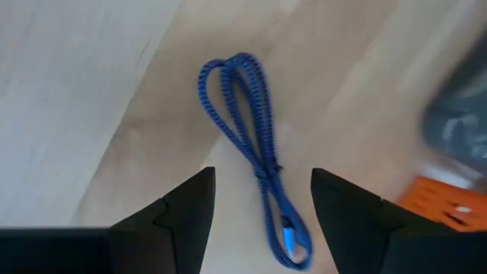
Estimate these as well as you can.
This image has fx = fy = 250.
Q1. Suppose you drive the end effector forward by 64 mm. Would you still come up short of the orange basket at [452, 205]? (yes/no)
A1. No

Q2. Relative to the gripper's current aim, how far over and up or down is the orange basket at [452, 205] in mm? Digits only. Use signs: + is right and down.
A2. 121, 39

